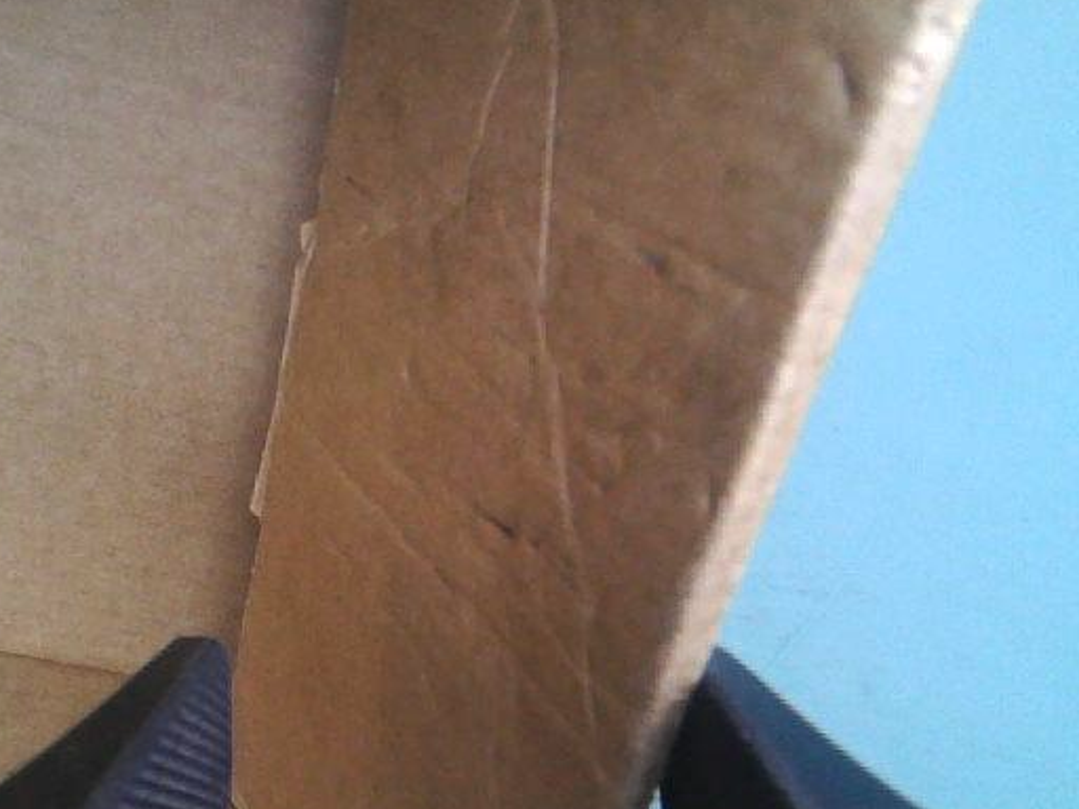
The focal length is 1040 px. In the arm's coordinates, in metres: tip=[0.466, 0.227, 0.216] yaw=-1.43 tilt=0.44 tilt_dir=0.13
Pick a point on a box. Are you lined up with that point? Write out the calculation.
Box: at (595, 205)
Going straight down, the gripper lands at: (444, 691)
Gap right in the image ≈ 0.015 m
Gap up in the image ≈ 0.058 m
Image right, in the arm's axes = (cos(yaw), sin(yaw)) = (cos(-1.43), sin(-1.43)) = (0.140, -0.990)
Image up, in the arm's axes = (-sin(yaw), cos(yaw)) = (0.990, 0.140)
Move = gap right · image right + gap up · image up = 0.015 · (0.140, -0.990) + 0.058 · (0.990, 0.140) = (0.060, -0.007) m
New position = tip + move = (0.466, 0.227) + (0.060, -0.007) = (0.526, 0.220) m
Length of the move = √(0.060² + (-0.007)²) = 0.060 m
Lined up (within 0.02 m)? 0.060 ≥ 0.02, so no
